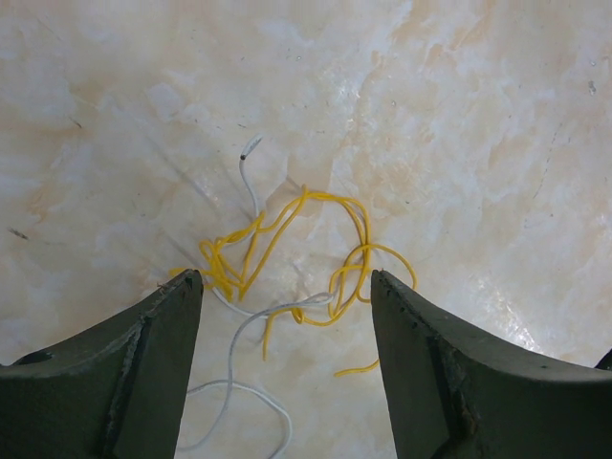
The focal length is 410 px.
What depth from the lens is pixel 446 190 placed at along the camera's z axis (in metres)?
0.244

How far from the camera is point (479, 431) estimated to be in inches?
2.67

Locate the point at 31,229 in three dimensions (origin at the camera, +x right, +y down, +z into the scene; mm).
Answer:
(-125, 0, 180)

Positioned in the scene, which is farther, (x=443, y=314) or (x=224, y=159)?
(x=224, y=159)

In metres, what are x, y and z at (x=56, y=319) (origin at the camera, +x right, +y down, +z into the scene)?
(-0.118, 0.043, 0.189)

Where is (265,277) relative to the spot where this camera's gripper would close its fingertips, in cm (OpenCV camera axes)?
(-1.4, 0.6, 6.9)

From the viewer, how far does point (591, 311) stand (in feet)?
0.965

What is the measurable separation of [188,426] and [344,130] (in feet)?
0.586

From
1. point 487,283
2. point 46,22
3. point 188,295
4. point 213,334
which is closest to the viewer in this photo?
point 188,295

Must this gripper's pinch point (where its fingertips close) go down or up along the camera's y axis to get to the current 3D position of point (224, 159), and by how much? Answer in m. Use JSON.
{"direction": "up", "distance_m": 0.054}

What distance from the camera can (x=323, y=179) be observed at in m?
0.220

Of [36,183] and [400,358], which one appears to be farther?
[36,183]

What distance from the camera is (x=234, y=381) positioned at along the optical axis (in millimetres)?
221

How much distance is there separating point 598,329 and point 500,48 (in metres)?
0.207

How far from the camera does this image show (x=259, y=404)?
22.8 cm

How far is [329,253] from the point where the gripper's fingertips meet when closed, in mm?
81

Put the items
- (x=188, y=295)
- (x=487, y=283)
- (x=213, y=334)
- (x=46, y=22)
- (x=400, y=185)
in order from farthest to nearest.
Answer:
(x=487, y=283), (x=400, y=185), (x=213, y=334), (x=46, y=22), (x=188, y=295)

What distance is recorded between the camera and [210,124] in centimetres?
19.8

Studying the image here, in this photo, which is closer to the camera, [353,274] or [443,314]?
[443,314]

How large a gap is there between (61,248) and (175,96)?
89 mm

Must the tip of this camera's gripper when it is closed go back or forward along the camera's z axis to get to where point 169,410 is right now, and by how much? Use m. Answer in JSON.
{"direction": "back", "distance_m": 0.041}

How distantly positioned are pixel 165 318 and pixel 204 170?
0.110 metres

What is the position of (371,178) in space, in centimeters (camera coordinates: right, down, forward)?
(3.6, -2.8, 22.8)

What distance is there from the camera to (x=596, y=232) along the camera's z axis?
285 mm

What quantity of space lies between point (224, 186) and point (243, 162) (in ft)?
0.051

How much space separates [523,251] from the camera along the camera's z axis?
0.880ft

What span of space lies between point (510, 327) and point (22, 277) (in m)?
0.282
